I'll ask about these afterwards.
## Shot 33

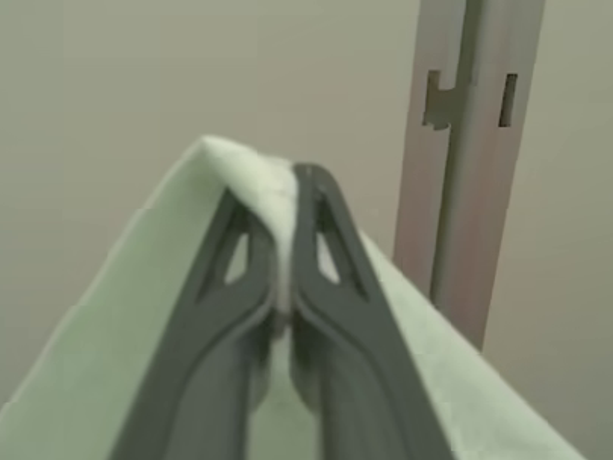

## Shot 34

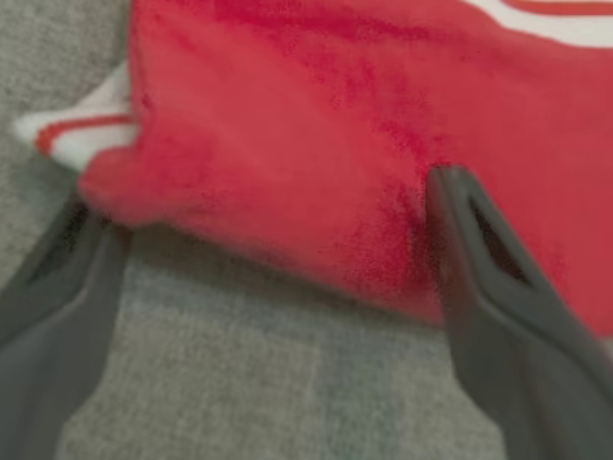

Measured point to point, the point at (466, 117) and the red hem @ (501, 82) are one centimetre apart.
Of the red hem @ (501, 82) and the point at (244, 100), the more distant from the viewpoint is the red hem @ (501, 82).
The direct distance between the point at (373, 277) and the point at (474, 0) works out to six centimetres.
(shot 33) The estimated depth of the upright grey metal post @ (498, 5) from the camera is forty-four centimetres.
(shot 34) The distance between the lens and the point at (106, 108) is ten centimetres.
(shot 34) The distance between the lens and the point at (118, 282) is nine centimetres.
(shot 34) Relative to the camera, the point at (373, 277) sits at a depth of eleven centimetres.
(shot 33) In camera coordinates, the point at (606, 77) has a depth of forty-eight centimetres.
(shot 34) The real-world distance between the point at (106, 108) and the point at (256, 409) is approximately five centimetres.
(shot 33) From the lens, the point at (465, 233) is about fifty centimetres away.
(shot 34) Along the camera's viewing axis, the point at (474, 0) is thirteen centimetres out.
